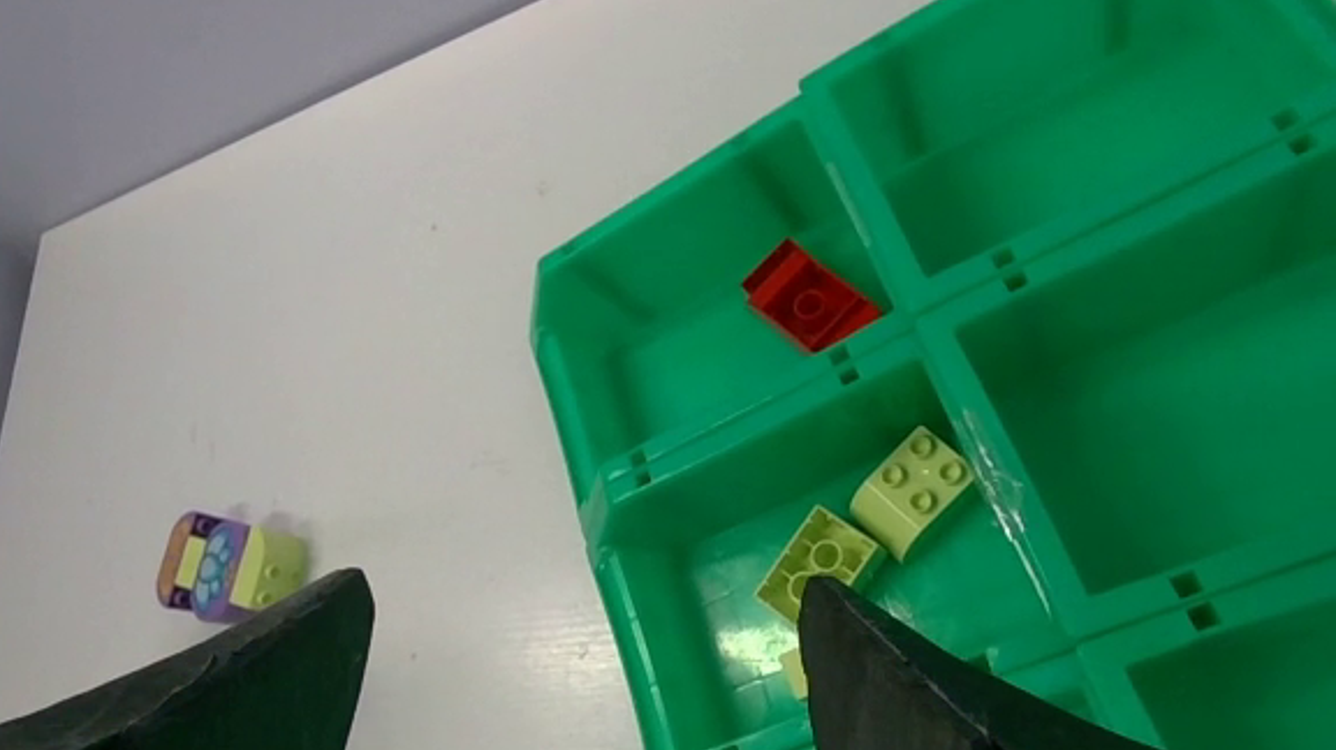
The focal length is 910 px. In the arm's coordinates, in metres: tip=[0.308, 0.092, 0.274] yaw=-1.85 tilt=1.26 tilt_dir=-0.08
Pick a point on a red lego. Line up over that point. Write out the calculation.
Red lego: at (797, 295)
Spot straight below the gripper: (940, 710)
Offset right in the picture ≈ -0.030 m
Offset up in the picture ≈ 0.169 m
Picture right, in the arm's axes = (cos(yaw), sin(yaw)) = (cos(-1.85), sin(-1.85)) = (-0.276, -0.961)
Picture up, in the arm's axes = (-sin(yaw), cos(yaw)) = (0.961, -0.276)
Move = offset right × picture right + offset up × picture up = -0.030 × (-0.276, -0.961) + 0.169 × (0.961, -0.276) = (0.171, -0.018) m
Goal = tip + move = (0.308, 0.092) + (0.171, -0.018) = (0.479, 0.074) m
Distance to move = √(0.171² + (-0.018)²) = 0.172 m
Lined up before moving (within 0.02 m)? 0.172 ≥ 0.02, so no
